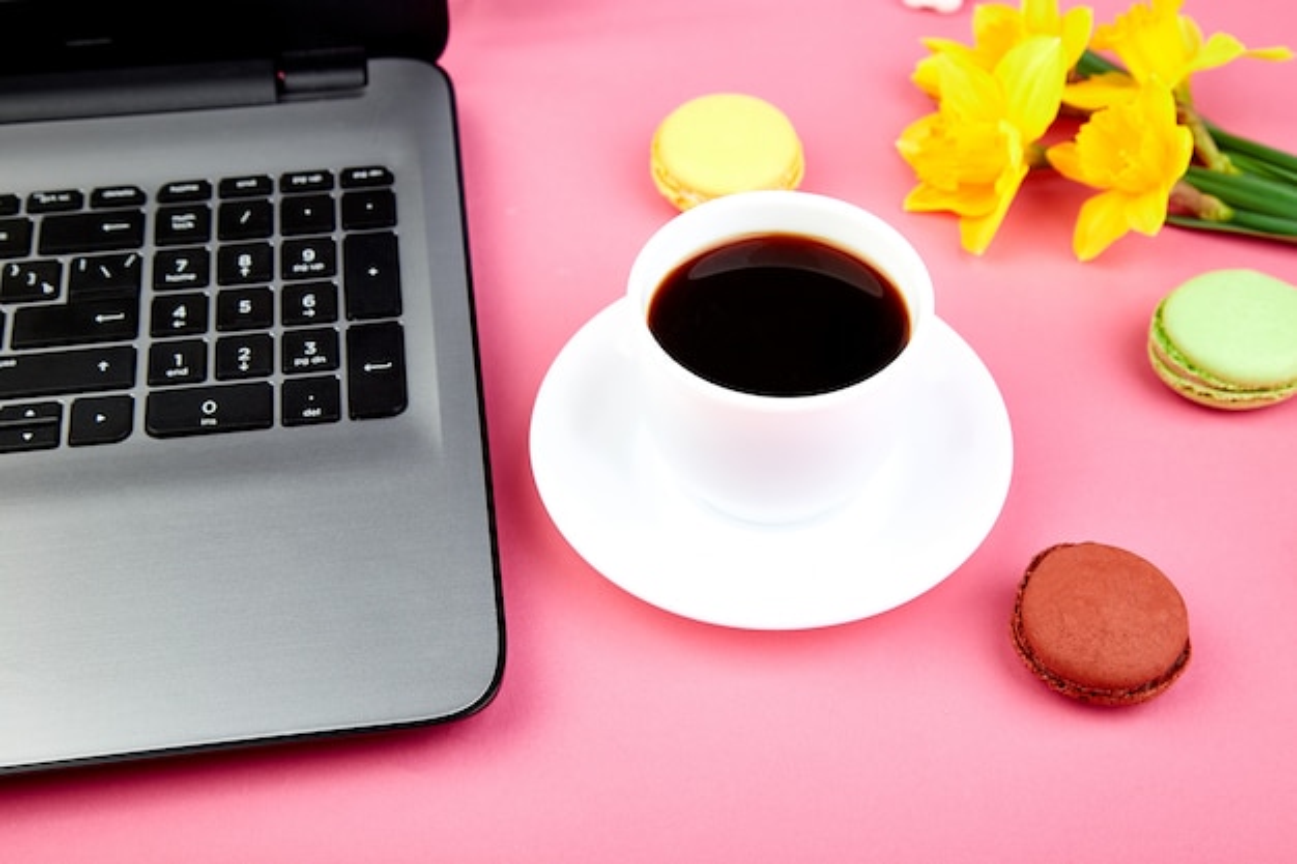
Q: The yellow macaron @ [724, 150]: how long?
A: 1.9 inches
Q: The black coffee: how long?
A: 2.9 inches
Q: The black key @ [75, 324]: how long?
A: 1.5 inches
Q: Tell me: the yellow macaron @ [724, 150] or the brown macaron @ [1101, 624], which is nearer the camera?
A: the brown macaron
